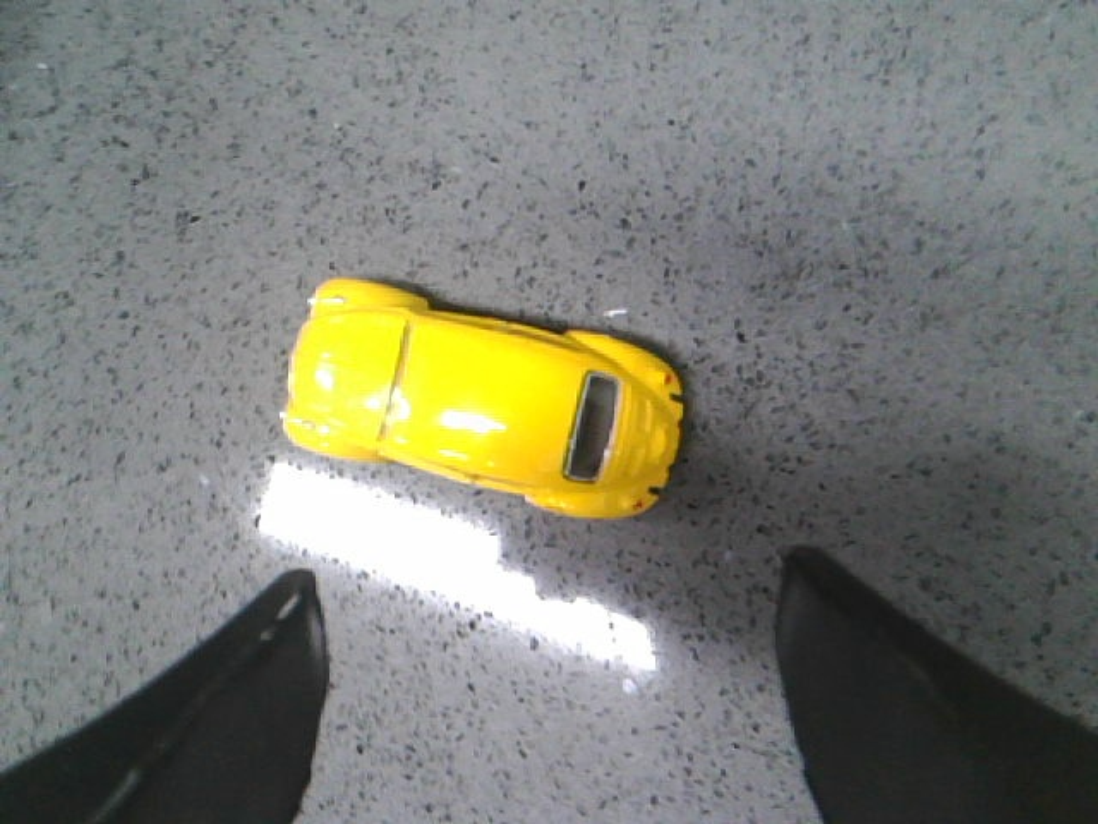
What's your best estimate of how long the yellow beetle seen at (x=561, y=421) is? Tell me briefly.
Approximately 10.2 cm.
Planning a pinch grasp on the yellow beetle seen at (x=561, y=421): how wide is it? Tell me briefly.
I'd say 4.1 cm.
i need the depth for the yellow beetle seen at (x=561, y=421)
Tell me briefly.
It's about 19.9 cm away.
